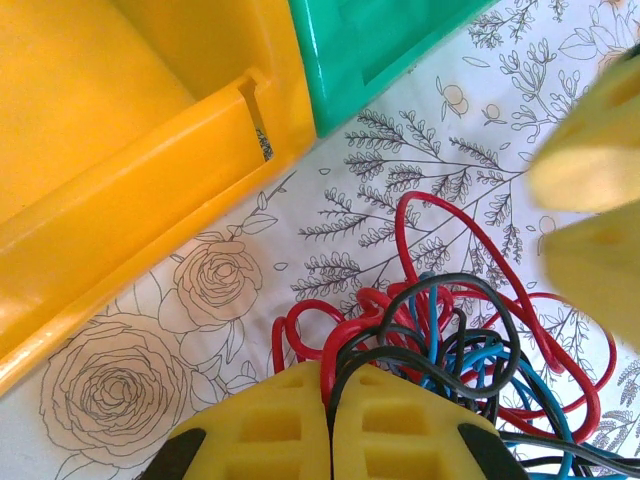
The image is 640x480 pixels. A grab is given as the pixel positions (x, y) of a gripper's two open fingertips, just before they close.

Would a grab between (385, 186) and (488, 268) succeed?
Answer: Yes

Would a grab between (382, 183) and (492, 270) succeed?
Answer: Yes

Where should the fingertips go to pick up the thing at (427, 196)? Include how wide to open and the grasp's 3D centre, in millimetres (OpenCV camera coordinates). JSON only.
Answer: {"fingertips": [[370, 149], [506, 300]], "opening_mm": 78, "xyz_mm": [44, -5, 144]}

